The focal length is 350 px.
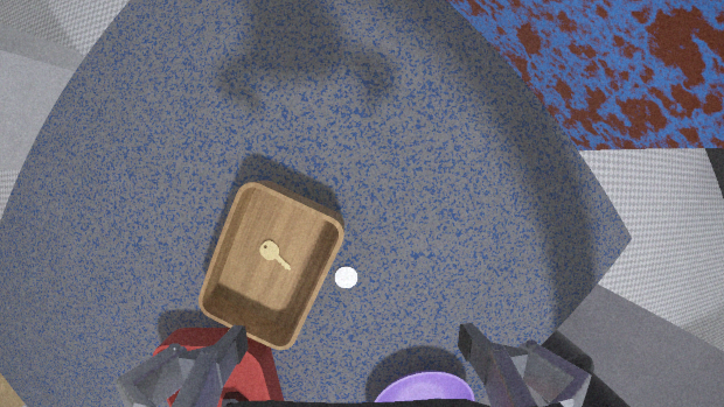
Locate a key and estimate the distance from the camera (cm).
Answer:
[272, 253], 36.0 cm

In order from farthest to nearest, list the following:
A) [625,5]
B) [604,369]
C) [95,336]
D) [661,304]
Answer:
[661,304], [604,369], [95,336], [625,5]

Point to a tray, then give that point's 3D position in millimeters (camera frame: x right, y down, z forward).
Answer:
[263, 280], at (-109, 85, 366)

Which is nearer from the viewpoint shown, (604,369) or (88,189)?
(88,189)

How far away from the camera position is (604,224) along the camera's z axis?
377 millimetres

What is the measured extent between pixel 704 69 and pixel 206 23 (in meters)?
0.63

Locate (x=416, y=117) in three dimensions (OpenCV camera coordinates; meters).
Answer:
(0.057, -0.091, 0.355)

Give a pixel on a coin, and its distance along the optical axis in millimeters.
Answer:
[346, 276], 370 millimeters

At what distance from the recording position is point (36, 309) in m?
0.37

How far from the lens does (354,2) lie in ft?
1.11

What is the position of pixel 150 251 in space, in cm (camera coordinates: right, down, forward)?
(-25.6, 5.8, 36.2)

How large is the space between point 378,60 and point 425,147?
0.11 m

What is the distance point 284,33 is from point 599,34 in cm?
46.1

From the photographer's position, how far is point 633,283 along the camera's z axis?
4.216 ft

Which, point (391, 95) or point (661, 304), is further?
point (661, 304)

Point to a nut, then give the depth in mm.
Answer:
(232, 398), 367 mm

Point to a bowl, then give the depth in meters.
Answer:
(426, 387), 0.388 meters

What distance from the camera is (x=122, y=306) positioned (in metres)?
0.37

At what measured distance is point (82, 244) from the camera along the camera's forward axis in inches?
14.09

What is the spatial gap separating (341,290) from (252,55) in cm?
27.8

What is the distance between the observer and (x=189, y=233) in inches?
14.22

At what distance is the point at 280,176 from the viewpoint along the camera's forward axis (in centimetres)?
35.8
